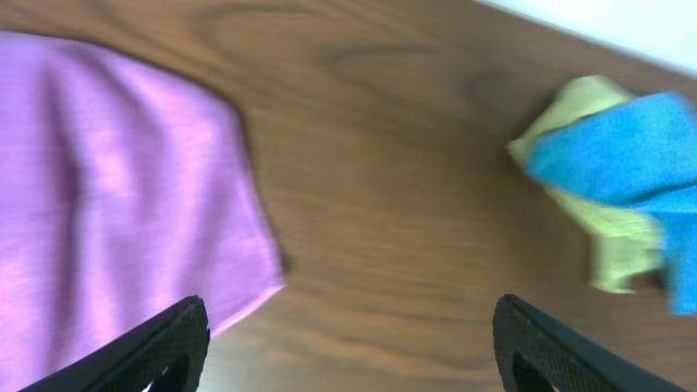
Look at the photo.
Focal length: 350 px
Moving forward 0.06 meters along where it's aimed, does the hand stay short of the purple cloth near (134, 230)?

Yep

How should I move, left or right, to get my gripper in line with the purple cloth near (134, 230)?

left

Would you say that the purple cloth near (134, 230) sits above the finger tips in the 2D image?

Yep

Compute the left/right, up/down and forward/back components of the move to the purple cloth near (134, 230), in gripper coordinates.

Left: 0.156 meters; down: 0.060 meters; forward: 0.151 meters

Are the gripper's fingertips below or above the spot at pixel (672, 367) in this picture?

Above

